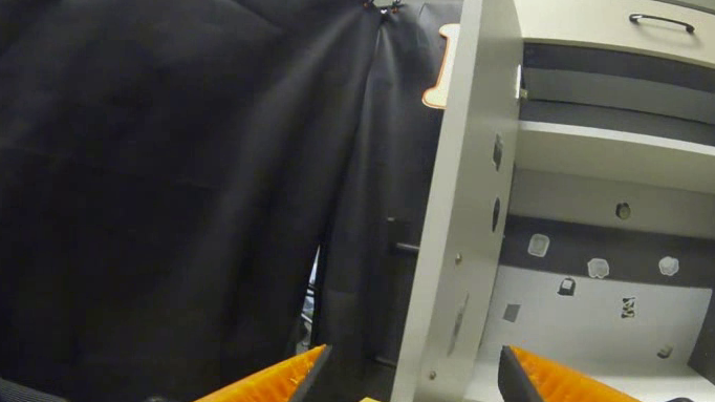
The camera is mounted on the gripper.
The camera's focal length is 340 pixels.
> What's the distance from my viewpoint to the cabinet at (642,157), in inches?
The depth is 14.5 inches.
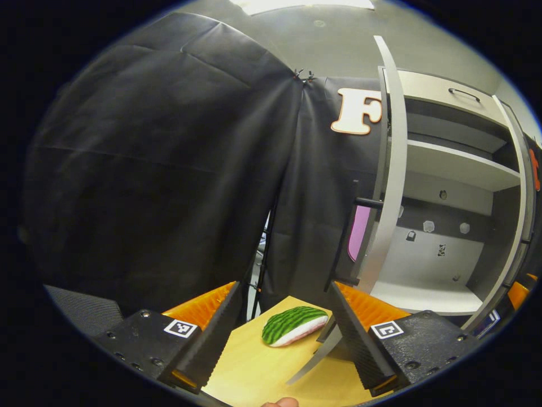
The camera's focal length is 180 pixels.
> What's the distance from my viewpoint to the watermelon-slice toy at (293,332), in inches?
The depth is 16.5 inches.
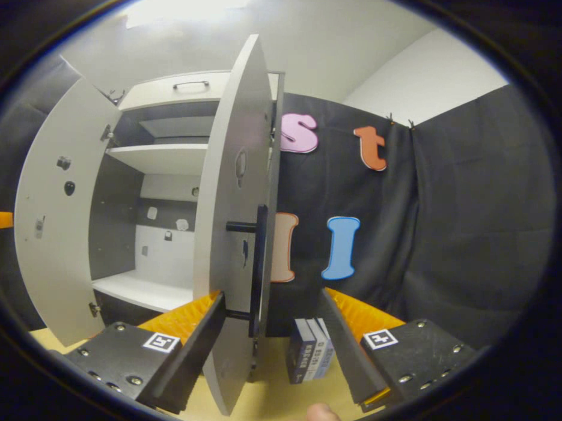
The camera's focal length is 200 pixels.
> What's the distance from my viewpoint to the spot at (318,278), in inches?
The depth is 28.0 inches.
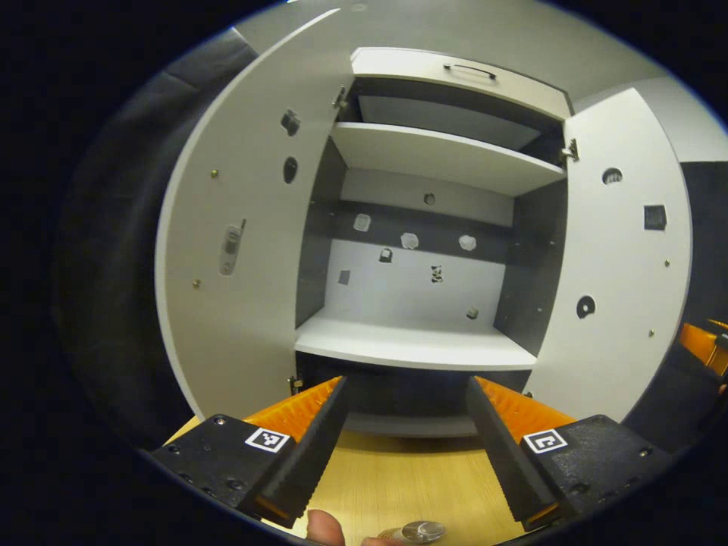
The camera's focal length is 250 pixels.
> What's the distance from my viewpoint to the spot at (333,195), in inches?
The depth is 21.5 inches.
